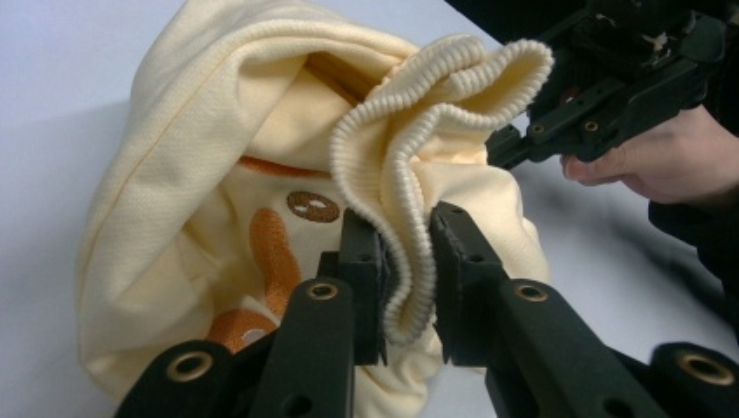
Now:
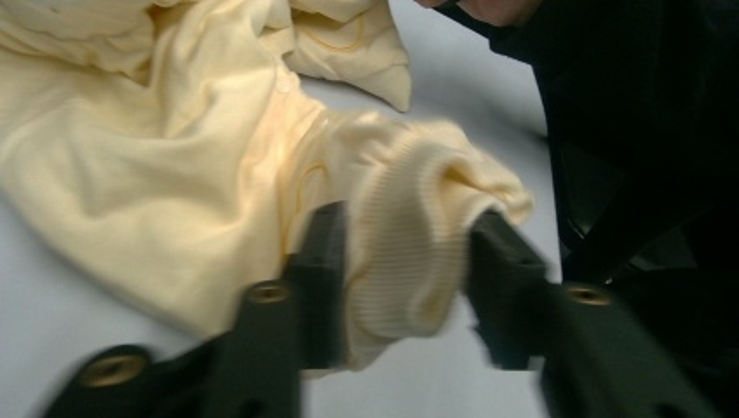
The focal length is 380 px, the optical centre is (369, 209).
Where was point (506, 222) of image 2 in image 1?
on the gripper
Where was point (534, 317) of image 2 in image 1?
on the gripper
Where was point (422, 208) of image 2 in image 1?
moved
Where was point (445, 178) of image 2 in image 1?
moved
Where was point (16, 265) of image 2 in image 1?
hidden
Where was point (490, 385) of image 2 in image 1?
out of view
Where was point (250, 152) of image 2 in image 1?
hidden
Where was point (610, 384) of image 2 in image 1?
on the gripper
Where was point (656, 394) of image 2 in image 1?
on the gripper
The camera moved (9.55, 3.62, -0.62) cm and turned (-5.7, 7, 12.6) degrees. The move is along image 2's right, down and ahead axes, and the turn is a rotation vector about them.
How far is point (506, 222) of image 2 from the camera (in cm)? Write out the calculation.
Match in image 1: it moves with the camera, so can't triangulate
Depth by eye: about 9.6 cm
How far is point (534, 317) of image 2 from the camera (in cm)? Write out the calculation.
Match in image 1: it moves with the camera, so can't triangulate
Depth by eye: about 7.5 cm
